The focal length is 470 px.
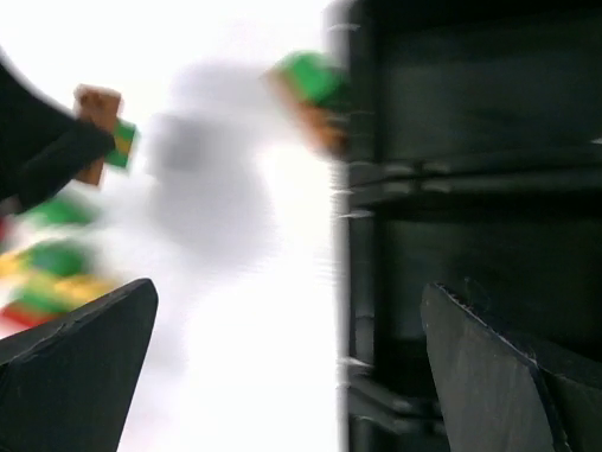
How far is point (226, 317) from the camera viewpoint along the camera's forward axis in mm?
344

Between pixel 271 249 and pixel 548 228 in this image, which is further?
pixel 271 249

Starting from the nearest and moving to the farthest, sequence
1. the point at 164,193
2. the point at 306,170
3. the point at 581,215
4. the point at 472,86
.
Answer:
1. the point at 581,215
2. the point at 472,86
3. the point at 306,170
4. the point at 164,193

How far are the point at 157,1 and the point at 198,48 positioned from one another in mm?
55

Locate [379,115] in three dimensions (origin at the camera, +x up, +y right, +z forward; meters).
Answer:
(0.072, 0.052, 0.305)

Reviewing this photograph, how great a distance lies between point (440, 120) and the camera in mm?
307

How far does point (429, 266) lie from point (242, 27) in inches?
8.71

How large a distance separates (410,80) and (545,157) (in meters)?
0.123

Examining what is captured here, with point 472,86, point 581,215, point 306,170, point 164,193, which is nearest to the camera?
point 581,215

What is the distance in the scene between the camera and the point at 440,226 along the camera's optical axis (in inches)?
11.98

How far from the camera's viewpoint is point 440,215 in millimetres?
304

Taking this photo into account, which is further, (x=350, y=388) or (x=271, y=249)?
(x=271, y=249)

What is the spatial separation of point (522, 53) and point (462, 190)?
129 mm

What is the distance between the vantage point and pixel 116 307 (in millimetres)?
120

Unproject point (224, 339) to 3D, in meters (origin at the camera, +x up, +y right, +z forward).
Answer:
(-0.085, -0.057, 0.344)

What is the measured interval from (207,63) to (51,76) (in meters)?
0.145

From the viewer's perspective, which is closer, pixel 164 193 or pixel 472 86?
pixel 472 86

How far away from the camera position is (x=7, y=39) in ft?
1.333

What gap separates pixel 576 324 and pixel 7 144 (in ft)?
1.084

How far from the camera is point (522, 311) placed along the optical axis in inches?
11.39

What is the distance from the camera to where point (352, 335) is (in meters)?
0.284

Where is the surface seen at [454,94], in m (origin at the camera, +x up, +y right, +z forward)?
(0.086, 0.101, 0.305)

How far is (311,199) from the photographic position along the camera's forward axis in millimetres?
331
